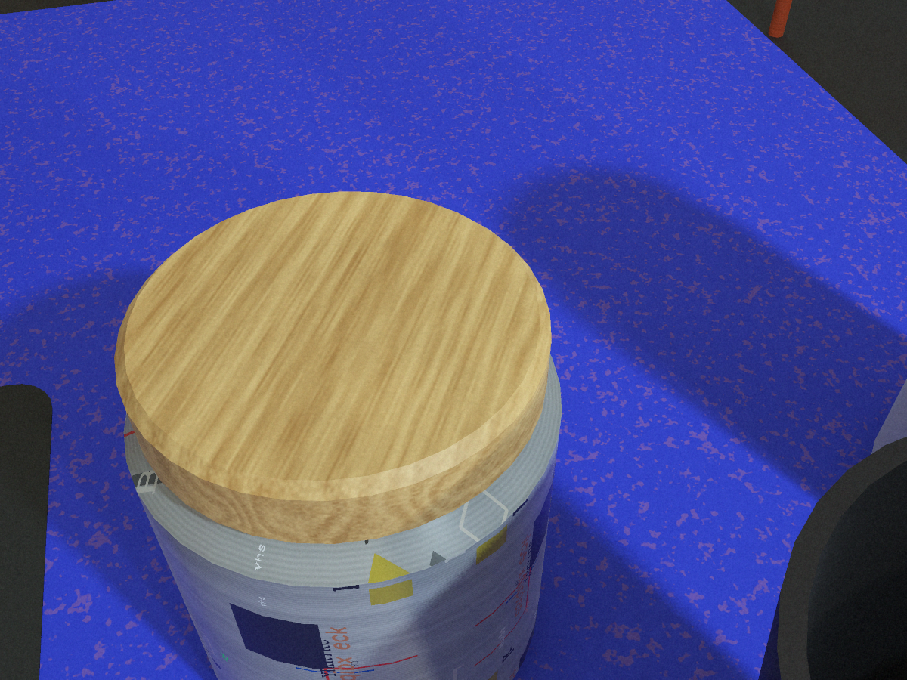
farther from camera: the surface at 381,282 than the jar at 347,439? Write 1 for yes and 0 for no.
1
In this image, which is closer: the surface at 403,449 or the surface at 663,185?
the surface at 403,449
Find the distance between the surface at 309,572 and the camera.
about 137 mm
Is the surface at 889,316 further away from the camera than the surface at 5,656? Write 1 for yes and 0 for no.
1
